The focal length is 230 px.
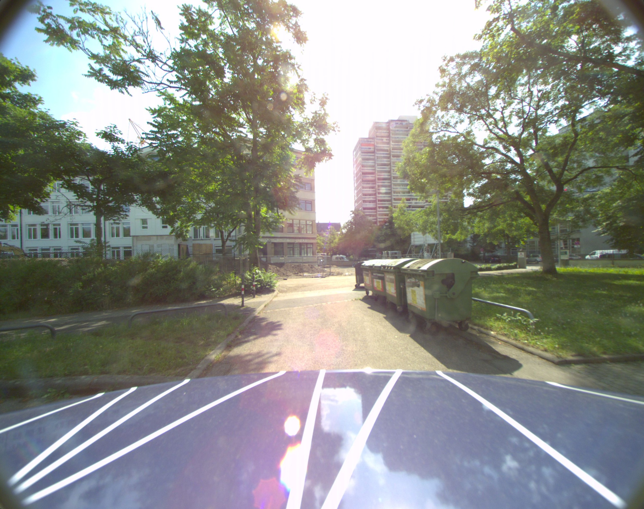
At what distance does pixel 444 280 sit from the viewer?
380cm

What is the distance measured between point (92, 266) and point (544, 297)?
51.0 ft

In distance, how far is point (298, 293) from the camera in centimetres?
1148

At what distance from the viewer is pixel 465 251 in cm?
5226

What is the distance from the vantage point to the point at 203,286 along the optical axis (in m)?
9.17

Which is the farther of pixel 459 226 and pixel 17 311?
pixel 459 226

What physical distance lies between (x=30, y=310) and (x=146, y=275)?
9.83 ft

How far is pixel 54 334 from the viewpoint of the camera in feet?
17.9

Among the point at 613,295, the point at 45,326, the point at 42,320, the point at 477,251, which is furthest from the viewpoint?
the point at 477,251

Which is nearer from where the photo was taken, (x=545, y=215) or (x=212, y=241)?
(x=545, y=215)

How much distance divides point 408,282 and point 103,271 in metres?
11.0

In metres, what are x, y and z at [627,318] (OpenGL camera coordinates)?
(6.87, -1.38, -5.10)

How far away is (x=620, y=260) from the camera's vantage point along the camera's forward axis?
1813 cm

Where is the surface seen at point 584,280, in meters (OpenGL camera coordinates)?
(12.04, -1.10, -10.43)

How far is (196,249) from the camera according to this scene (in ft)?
132

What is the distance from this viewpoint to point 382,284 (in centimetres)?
662

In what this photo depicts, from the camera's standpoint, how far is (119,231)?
3944 centimetres

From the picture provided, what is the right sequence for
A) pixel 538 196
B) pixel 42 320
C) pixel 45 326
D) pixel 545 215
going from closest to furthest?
pixel 45 326 → pixel 42 320 → pixel 545 215 → pixel 538 196

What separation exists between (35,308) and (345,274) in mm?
22737

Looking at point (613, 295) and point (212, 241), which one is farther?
point (212, 241)

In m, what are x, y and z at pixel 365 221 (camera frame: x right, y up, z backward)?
(9.37, 8.04, -50.51)

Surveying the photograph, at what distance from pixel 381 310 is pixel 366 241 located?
4082 centimetres

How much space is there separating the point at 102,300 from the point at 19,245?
53248 mm
